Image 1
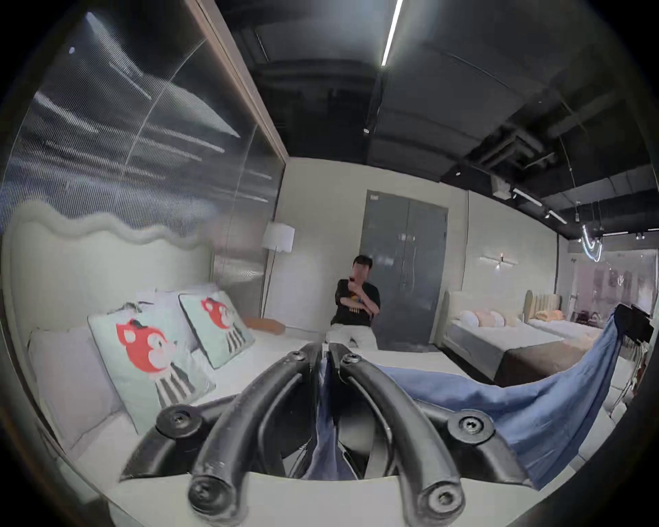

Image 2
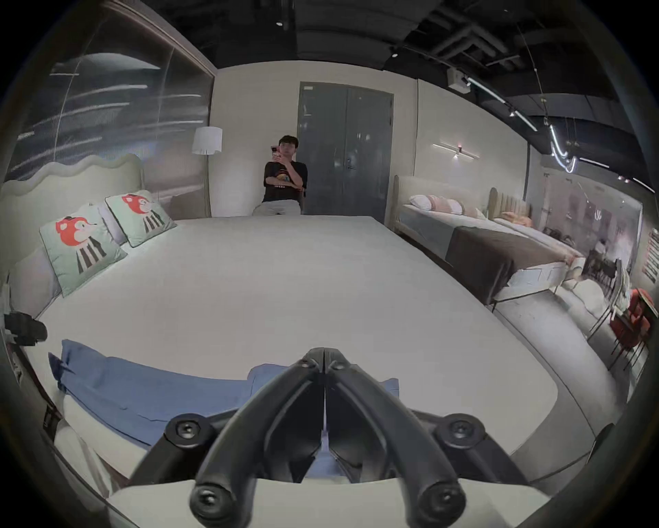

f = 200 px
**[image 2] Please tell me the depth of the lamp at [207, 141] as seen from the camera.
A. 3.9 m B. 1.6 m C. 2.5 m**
B.

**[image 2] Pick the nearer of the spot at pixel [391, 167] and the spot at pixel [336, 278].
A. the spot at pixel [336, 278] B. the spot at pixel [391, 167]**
A.

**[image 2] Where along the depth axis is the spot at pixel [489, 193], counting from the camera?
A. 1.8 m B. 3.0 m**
B.

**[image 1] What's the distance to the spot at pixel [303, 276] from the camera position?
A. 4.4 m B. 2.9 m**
B.

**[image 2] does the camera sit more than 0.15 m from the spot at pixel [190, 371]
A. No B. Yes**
B.

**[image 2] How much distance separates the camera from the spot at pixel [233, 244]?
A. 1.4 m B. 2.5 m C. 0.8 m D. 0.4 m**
C.

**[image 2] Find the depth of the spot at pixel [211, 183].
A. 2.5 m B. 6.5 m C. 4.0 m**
A.

